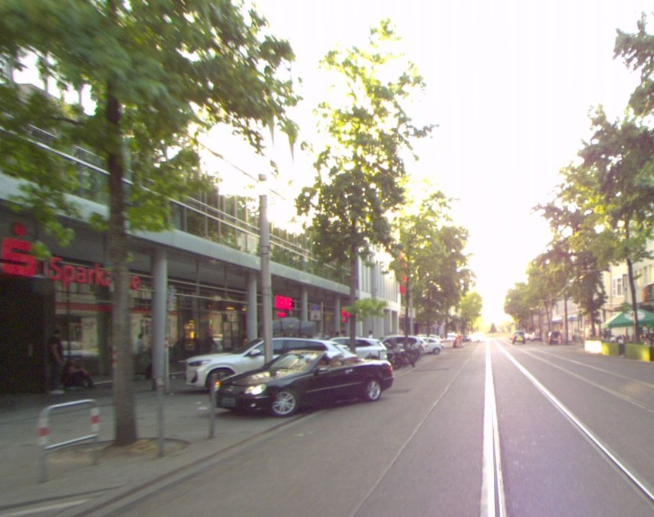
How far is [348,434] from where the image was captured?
10.1 meters

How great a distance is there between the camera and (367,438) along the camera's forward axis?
9403 mm

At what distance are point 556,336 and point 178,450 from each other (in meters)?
70.6

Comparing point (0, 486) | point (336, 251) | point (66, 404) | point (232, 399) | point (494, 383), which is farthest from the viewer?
point (336, 251)

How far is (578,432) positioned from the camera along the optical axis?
327 inches

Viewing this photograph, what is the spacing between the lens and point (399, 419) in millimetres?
11199

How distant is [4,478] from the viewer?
8.26 meters

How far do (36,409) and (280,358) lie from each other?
550 centimetres

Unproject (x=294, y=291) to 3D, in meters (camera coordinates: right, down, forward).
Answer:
(-1.26, 1.87, 32.59)

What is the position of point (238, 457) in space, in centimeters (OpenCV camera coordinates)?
(-120, 296, 894)

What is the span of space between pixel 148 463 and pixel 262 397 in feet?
10.4

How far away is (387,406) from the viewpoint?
1373 centimetres

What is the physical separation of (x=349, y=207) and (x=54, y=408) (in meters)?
11.0

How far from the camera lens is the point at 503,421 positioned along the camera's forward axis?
9.95 meters

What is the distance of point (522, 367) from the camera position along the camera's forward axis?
80.7ft

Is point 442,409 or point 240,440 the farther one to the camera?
point 442,409

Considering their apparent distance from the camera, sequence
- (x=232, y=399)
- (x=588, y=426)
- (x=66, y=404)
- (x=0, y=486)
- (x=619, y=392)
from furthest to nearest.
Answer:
1. (x=66, y=404)
2. (x=619, y=392)
3. (x=232, y=399)
4. (x=588, y=426)
5. (x=0, y=486)

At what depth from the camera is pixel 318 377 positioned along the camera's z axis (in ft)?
42.5

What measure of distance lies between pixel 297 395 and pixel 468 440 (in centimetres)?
488

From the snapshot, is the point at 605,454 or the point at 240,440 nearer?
the point at 605,454

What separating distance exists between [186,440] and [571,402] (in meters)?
7.93

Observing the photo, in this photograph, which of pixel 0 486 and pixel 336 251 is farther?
pixel 336 251

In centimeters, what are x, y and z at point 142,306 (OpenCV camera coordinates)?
(-599, 188, 2306)
